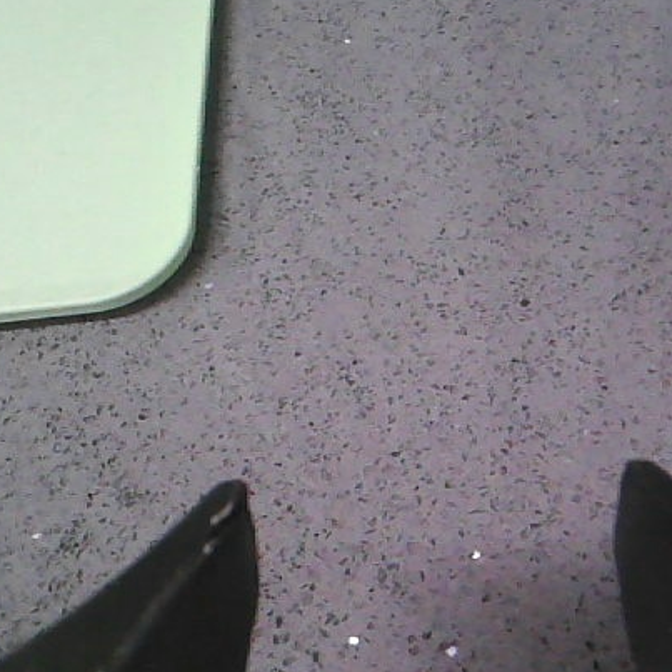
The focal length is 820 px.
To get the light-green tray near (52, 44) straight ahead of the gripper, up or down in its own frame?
up

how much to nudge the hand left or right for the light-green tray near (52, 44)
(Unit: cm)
left: 18

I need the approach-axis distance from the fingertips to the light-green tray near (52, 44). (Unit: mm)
309

